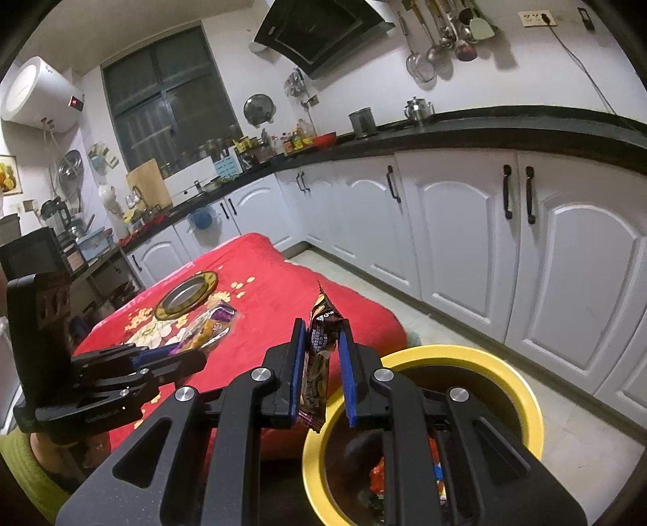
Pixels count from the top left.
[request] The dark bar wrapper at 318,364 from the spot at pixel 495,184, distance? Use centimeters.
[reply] ~56.2 centimeters
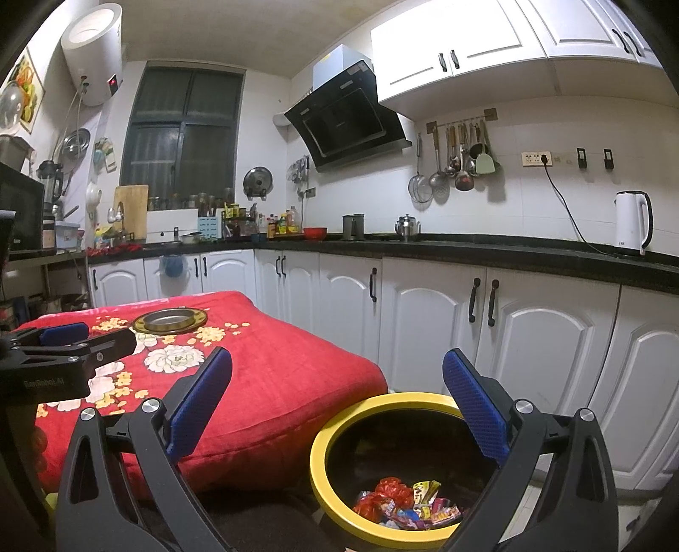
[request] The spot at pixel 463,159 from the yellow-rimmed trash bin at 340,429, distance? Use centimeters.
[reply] ~129.8 centimeters
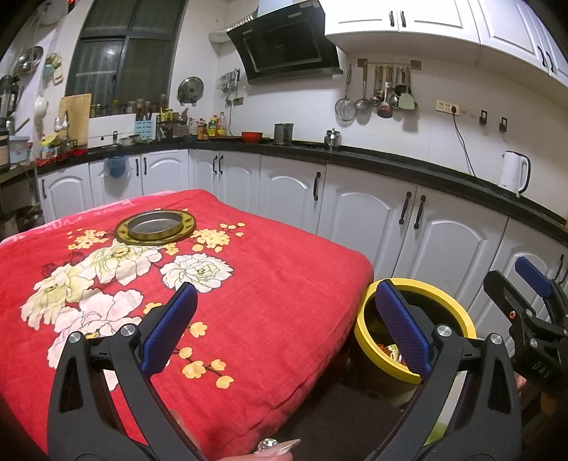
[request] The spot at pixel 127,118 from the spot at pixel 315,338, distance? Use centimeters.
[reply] ~224.5 centimeters
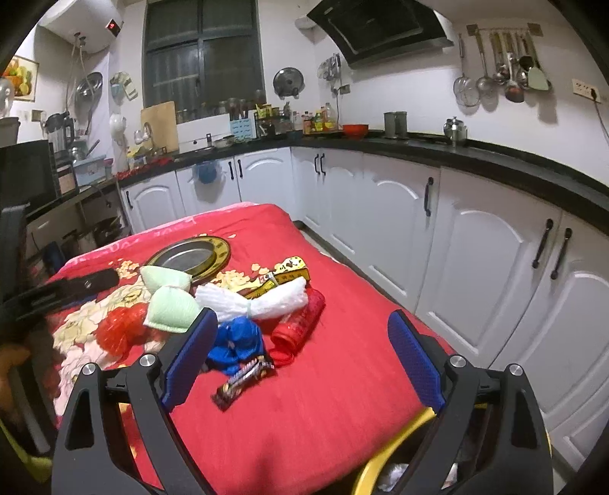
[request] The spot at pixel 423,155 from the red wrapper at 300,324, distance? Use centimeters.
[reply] ~63.5 centimeters
